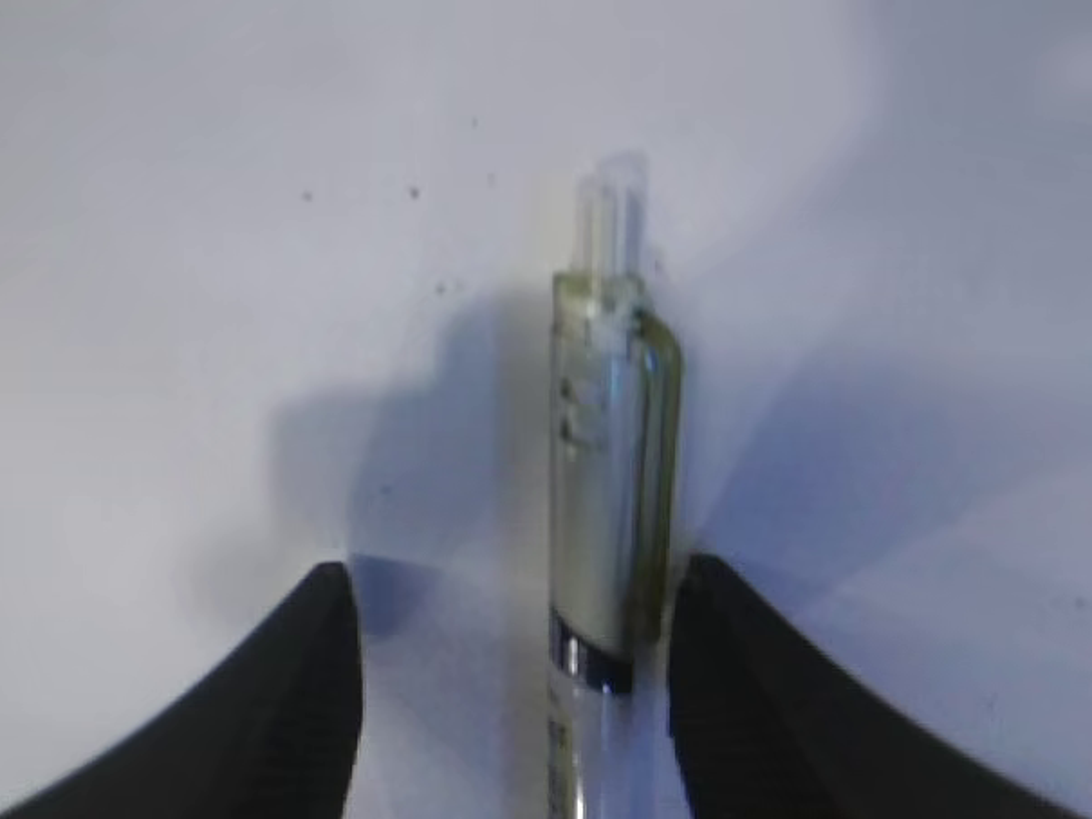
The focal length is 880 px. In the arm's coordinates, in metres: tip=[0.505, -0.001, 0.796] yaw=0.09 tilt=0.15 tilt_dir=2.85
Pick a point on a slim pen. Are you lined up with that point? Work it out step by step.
Slim pen: pixel (609, 543)
Spot straight below the gripper: (510, 579)
Error right in the picture ≈ 0.013 m
Error up in the picture ≈ 0.011 m
Picture right, in the arm's axes = (cos(yaw), sin(yaw)) = (cos(0.09), sin(0.09)) = (0.996, 0.090)
Picture up, in the arm's axes = (-sin(yaw), cos(yaw)) = (-0.090, 0.996)
Move = error right × picture right + error up × picture up = 0.013 × (0.996, 0.090) + 0.011 × (-0.090, 0.996) = (0.012, 0.012) m
Target = tip + move = (0.505, -0.001) + (0.012, 0.012) = (0.517, 0.011) m
Distance to move = √(0.012² + 0.012²) = 0.017 m
Lined up (within 0.02 m)? 0.017 < 0.02, so yes
